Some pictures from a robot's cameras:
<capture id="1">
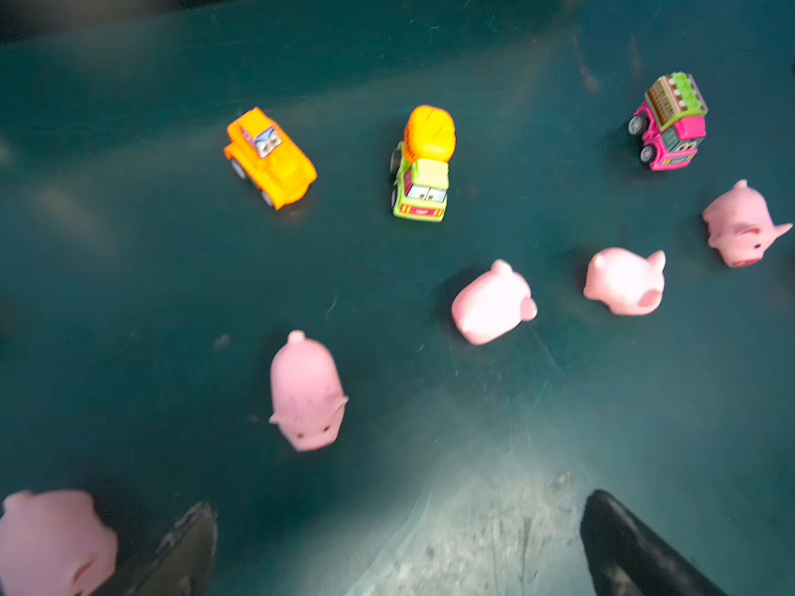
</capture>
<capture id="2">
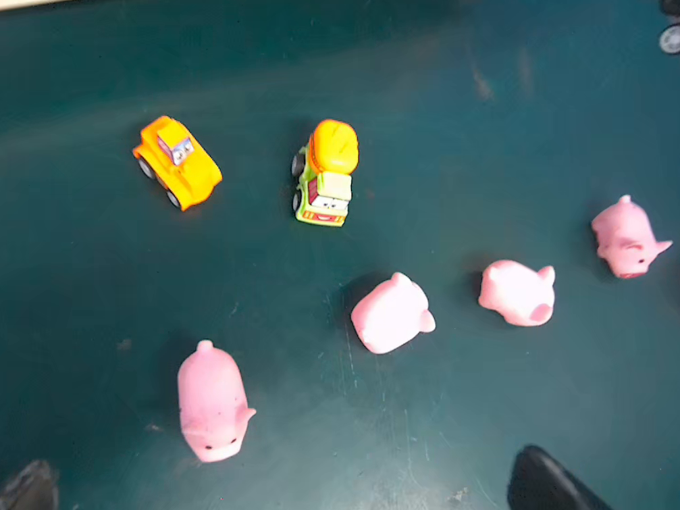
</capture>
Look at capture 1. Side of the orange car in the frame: left.
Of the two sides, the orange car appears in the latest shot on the left.
